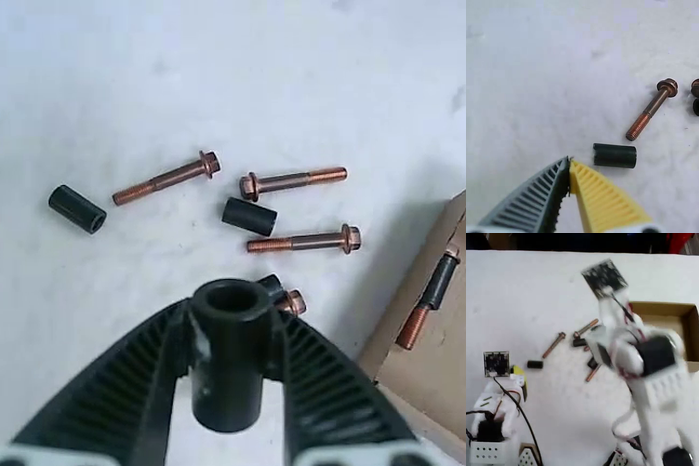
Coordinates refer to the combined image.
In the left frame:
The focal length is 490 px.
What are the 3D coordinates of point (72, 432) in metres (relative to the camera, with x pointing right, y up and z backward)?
(-0.027, -0.033, -0.082)

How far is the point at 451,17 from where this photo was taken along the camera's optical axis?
35.7cm

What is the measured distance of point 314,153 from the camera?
33.4cm

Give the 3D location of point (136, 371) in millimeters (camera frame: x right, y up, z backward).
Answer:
(-20, -28, -100)

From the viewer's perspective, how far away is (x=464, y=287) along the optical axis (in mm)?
316

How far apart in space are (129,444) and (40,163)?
0.282 meters

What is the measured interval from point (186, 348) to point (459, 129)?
29.4 cm

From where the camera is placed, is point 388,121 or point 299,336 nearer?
point 299,336

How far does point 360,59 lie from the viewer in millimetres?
349

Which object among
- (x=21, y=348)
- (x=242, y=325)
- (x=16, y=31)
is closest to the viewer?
(x=242, y=325)

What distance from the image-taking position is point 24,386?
29.7cm

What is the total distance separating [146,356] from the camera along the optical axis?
0.105m

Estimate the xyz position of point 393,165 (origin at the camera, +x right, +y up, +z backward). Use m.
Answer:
(0.111, 0.047, -0.334)

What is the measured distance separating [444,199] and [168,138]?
7.56 inches

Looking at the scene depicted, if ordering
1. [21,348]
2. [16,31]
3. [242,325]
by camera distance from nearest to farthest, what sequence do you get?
[242,325] < [21,348] < [16,31]

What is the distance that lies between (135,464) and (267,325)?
47 mm

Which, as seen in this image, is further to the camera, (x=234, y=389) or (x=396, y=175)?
(x=396, y=175)

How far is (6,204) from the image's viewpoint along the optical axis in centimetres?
32.1

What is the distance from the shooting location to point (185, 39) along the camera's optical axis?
348 mm

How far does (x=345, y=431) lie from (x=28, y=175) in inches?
11.62

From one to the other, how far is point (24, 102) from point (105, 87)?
5.5 cm

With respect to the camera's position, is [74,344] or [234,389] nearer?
[234,389]

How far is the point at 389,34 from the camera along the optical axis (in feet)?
1.159
